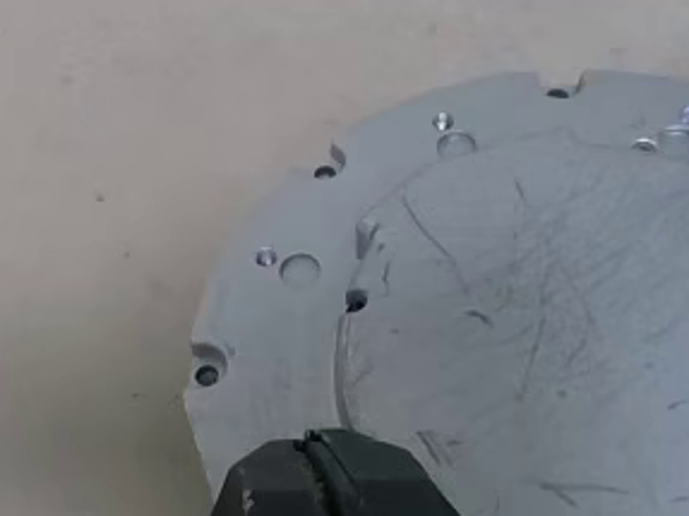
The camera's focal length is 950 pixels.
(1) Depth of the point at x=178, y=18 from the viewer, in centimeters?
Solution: Approximately 16.6 centimetres.
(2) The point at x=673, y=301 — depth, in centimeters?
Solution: Approximately 11.9 centimetres.
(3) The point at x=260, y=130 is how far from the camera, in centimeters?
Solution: Approximately 15.8 centimetres.
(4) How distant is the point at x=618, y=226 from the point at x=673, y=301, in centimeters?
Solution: Approximately 1.2 centimetres.
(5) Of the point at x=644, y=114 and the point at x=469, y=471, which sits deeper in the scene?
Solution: The point at x=644, y=114.
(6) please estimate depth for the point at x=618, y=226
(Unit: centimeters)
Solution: Approximately 12.5 centimetres.
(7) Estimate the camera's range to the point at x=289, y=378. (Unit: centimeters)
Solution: Approximately 11.0 centimetres.
